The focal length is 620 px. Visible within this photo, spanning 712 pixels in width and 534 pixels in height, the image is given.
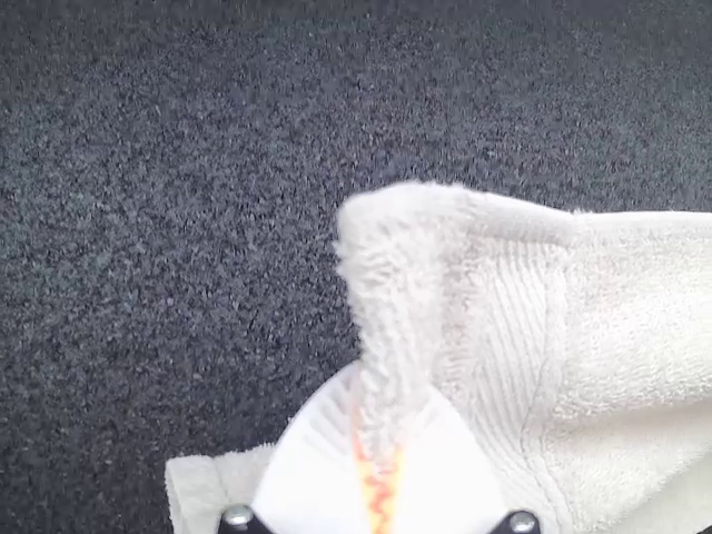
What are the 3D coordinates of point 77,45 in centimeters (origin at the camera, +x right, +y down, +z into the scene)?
(-14.5, -10.8, 23.0)

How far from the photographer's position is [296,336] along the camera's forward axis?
22.3 cm

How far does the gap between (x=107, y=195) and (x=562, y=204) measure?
0.206 metres

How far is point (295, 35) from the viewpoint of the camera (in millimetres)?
268

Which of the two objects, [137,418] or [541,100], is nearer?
[137,418]

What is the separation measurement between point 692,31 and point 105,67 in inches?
16.76

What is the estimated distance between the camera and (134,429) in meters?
0.192

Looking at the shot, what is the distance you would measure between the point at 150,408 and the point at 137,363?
0.017m

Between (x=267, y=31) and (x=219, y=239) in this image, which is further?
(x=267, y=31)

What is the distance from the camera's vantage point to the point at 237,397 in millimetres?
208

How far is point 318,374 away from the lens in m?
0.221

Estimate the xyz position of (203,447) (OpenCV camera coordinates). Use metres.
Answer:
(-0.065, 0.059, 0.198)

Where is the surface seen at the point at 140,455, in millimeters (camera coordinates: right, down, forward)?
(-86, 62, 190)

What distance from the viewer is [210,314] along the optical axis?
0.215 meters

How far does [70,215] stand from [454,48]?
0.205 meters

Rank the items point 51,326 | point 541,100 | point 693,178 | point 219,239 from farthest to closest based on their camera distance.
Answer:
point 693,178, point 541,100, point 219,239, point 51,326

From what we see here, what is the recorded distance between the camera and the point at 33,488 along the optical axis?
0.559ft

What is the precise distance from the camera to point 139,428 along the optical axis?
0.631 ft

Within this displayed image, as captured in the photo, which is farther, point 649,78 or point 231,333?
point 649,78

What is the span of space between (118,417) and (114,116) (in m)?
0.124

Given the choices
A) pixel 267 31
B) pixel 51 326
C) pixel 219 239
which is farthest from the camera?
pixel 267 31

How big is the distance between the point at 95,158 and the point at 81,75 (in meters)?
0.046

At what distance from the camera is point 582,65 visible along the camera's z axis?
0.328 metres
